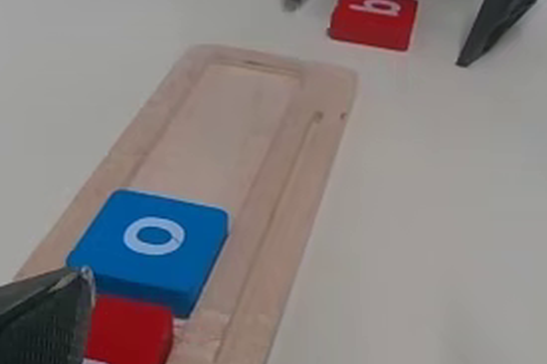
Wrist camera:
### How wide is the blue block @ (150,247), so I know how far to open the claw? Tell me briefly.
To grasp the blue block @ (150,247), the gripper must open about 3.1 cm.

